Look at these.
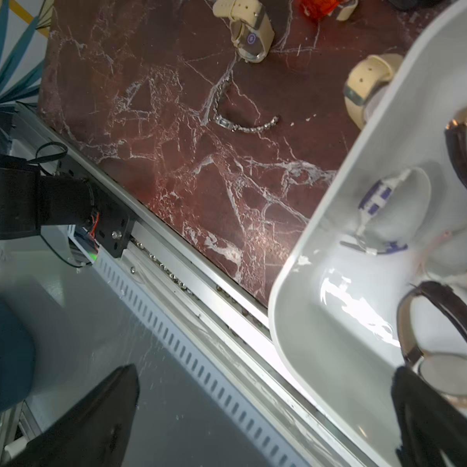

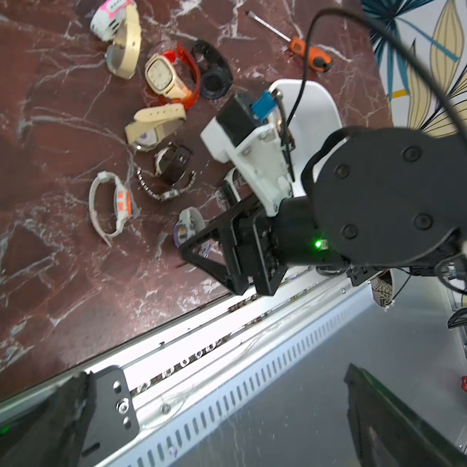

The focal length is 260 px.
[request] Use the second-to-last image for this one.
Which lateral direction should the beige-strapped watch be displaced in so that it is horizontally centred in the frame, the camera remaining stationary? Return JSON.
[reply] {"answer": "left"}
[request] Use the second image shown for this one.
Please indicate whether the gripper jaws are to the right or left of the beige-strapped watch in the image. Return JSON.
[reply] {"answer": "right"}
